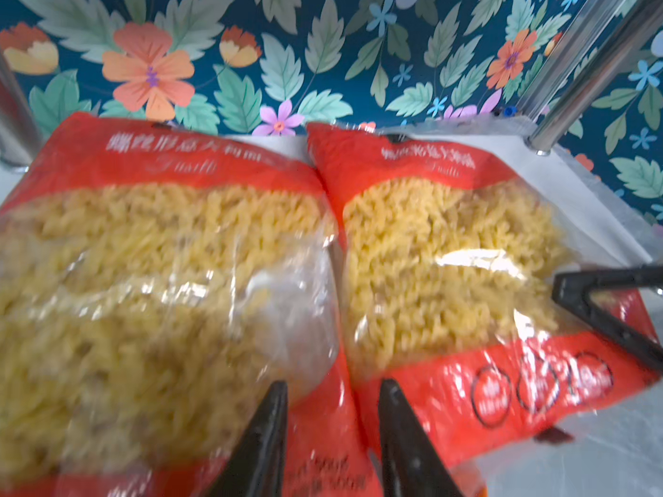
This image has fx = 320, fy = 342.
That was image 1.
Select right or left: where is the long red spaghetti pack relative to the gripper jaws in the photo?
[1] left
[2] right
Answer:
[2] right
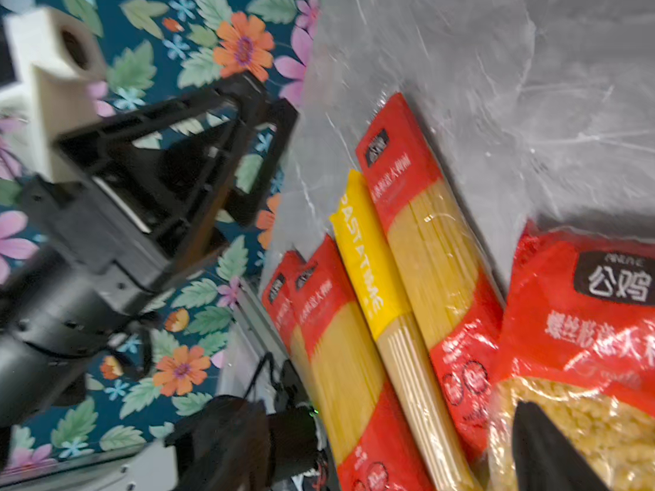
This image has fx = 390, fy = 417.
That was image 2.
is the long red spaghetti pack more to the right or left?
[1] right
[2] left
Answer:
[1] right
